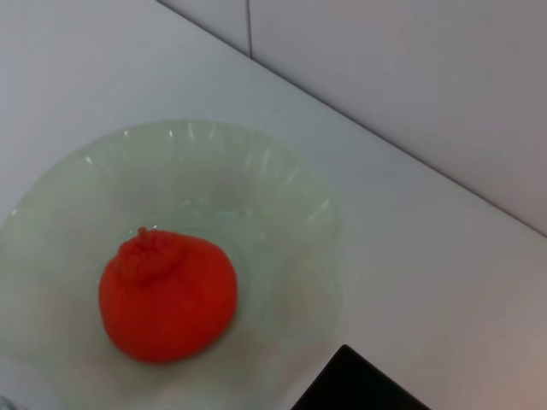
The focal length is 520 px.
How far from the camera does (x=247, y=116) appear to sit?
0.466m

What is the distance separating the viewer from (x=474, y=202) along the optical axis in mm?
409

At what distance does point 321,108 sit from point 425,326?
0.218m

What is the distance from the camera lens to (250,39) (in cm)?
49.2

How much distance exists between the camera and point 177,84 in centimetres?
49.4

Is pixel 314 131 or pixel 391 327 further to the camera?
pixel 314 131

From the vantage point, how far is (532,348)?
33.9cm

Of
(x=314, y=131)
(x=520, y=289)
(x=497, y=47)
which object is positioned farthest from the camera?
(x=314, y=131)

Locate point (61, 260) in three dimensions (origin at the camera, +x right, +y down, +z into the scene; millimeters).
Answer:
(-149, 37, 358)

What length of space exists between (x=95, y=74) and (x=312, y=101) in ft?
0.693

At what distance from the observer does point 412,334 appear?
0.345 metres

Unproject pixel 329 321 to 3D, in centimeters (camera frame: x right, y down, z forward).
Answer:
(3.4, 7.8, 34.9)

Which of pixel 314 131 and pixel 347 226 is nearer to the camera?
pixel 347 226

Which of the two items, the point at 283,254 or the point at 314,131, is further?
the point at 314,131

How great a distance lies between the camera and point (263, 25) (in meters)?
0.464

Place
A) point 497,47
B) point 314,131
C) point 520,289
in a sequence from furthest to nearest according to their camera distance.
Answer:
1. point 314,131
2. point 520,289
3. point 497,47

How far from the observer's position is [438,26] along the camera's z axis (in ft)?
1.108

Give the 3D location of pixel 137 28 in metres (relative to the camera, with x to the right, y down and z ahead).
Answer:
(-0.148, -0.186, 0.545)

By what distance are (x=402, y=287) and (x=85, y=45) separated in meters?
0.394

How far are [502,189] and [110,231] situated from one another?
0.292 m

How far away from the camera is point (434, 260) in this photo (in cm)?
37.8

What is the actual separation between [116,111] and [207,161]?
0.127 metres

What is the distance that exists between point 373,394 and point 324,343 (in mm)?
123
